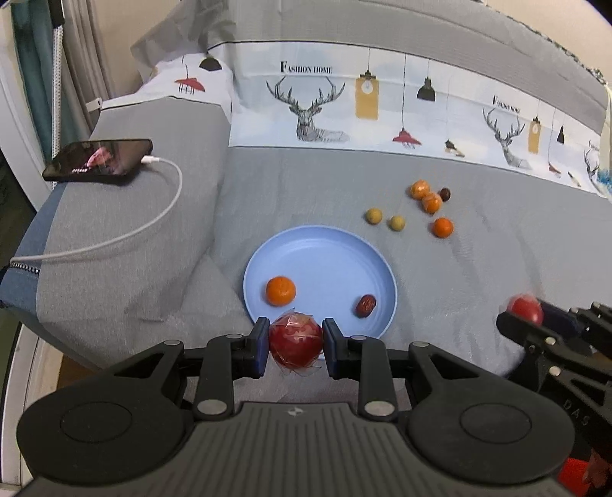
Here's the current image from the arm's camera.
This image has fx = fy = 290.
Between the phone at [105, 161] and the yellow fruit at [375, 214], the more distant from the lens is the yellow fruit.
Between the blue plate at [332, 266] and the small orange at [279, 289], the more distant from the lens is the blue plate.
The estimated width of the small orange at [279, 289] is 0.037 meters.
